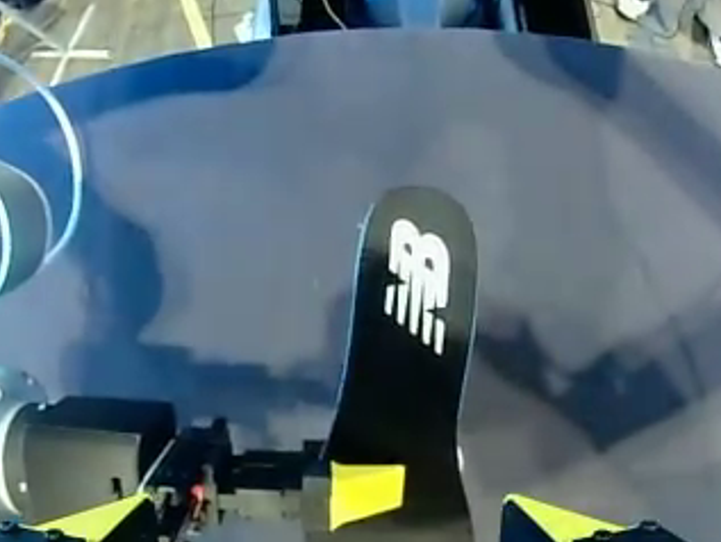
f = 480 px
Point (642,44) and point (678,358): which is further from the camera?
Point (642,44)
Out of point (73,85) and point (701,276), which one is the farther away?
Point (73,85)
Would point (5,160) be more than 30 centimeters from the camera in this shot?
Yep
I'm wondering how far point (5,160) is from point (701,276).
94.7 centimeters
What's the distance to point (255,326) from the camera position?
49.8 centimeters
